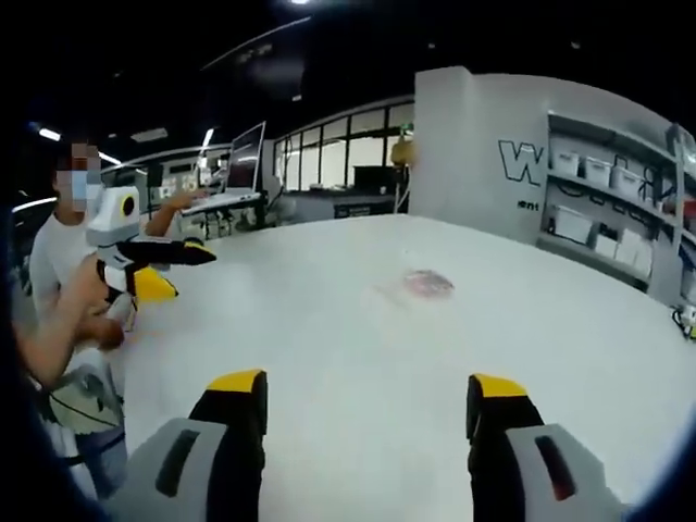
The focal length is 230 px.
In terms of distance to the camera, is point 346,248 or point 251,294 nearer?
point 251,294

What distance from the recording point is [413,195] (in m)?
2.780

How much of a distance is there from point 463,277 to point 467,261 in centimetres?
11.7

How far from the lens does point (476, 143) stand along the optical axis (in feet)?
7.014

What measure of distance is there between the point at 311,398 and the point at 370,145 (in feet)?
14.637

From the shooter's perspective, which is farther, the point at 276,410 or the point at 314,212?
the point at 314,212

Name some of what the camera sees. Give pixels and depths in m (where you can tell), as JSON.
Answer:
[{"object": "laptop", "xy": [245, 163], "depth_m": 0.688}, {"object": "white shirt", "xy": [65, 272]}, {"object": "bag", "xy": [426, 283], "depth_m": 0.412}]

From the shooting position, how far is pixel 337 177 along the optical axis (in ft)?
15.104

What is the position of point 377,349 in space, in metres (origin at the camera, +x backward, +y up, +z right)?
(-0.250, -0.091, 0.018)

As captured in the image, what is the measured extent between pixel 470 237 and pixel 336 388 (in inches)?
30.97

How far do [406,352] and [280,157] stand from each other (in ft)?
20.978

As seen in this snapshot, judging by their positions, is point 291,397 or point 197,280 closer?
point 291,397

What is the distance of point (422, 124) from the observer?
7.919ft

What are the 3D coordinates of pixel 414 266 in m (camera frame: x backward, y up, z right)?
(-0.487, 0.006, 0.115)

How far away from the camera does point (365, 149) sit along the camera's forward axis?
3975 mm

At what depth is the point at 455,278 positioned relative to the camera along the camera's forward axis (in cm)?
43.6

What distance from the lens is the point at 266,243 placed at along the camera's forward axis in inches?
24.42

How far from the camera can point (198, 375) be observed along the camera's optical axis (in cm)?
17.7
